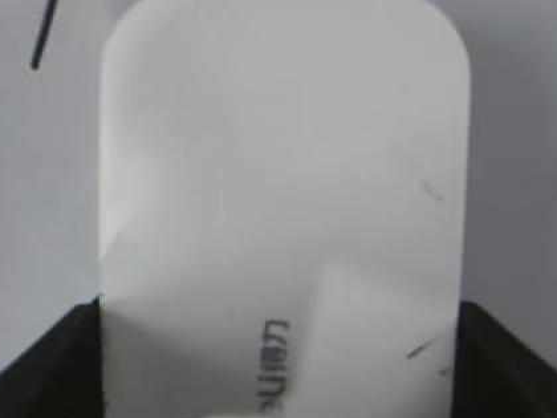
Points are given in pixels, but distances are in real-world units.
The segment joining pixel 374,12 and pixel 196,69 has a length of 1.2 inches.
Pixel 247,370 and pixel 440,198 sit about 1.7 inches from each other.
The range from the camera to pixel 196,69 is 4.1 inches.
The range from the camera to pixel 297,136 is 4.1 inches.
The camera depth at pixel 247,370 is 4.3 inches.
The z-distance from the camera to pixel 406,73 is 4.0 inches.
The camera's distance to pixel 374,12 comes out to 4.0 inches.
